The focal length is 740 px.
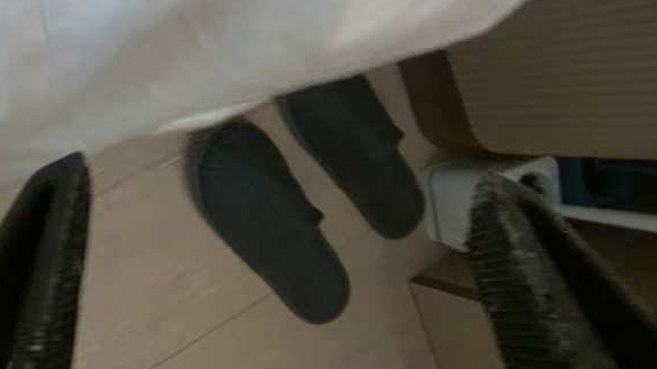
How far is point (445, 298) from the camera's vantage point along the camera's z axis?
0.960m

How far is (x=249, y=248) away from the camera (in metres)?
0.849

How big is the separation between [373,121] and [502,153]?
158 mm

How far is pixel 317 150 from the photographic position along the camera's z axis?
2.936 feet

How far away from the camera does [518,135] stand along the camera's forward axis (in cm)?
87.8

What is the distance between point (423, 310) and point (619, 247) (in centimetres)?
26.2

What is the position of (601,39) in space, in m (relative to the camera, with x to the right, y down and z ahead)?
(0.244, -0.131, 0.715)

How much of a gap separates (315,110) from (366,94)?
0.072m

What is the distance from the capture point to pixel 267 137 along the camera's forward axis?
0.856 metres

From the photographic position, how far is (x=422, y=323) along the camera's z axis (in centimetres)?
103.9

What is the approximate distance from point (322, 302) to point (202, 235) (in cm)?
17.8

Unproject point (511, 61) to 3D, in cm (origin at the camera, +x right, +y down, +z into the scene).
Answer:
(19.0, -13.1, 82.5)

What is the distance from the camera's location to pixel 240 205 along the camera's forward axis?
824 millimetres

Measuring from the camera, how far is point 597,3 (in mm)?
694

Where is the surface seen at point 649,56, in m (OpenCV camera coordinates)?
(0.274, -0.110, 0.685)

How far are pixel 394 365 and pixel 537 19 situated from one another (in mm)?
497

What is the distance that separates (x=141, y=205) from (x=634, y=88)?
50.1 centimetres

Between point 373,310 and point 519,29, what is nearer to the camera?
point 519,29

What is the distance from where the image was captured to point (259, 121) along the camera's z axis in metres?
0.853
